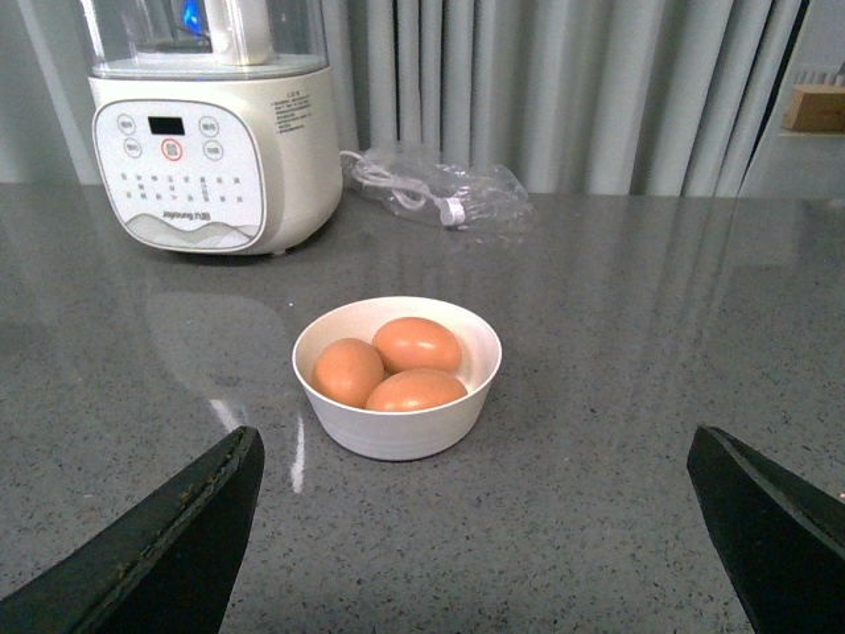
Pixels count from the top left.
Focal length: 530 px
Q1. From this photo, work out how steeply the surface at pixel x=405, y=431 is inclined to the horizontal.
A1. 75 degrees

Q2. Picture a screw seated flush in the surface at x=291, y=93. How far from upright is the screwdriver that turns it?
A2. 86 degrees

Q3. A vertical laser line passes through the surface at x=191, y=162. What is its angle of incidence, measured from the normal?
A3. 88 degrees

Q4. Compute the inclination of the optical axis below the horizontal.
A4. 30 degrees

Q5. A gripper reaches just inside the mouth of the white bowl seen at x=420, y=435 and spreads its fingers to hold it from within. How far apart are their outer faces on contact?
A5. 0.11 meters

